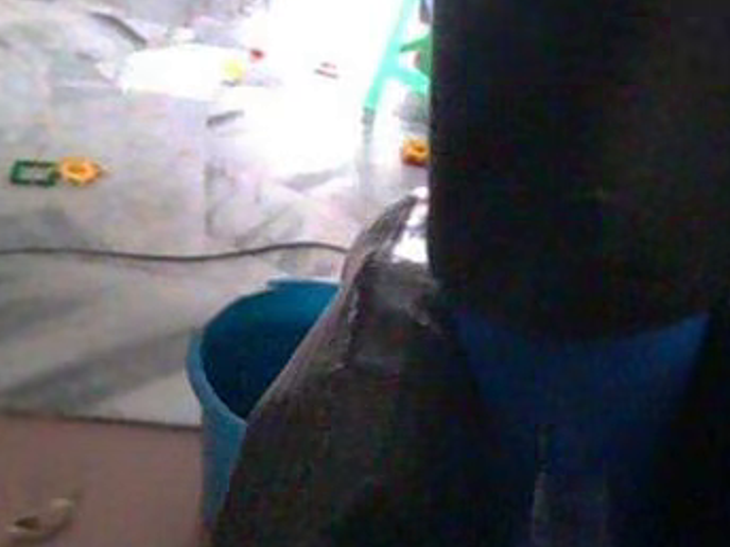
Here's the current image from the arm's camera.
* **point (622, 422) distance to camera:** 6.8 cm
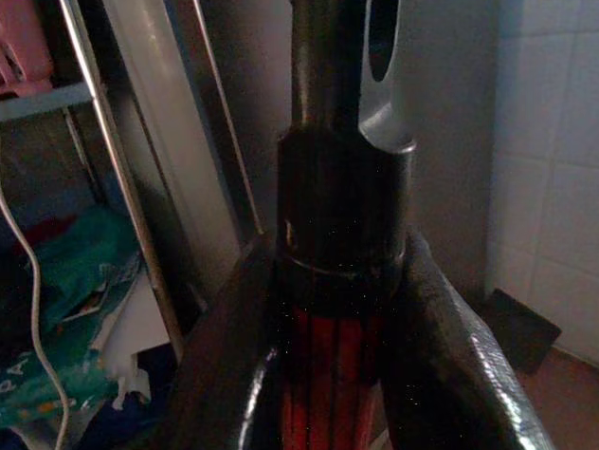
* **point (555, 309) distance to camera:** 89.6 cm
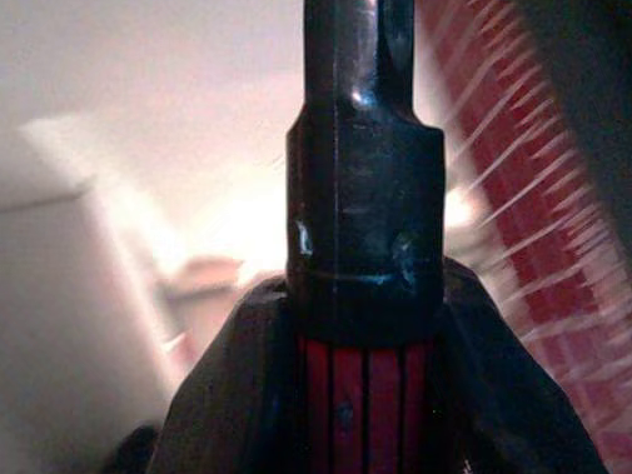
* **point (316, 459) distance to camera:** 7.2 cm
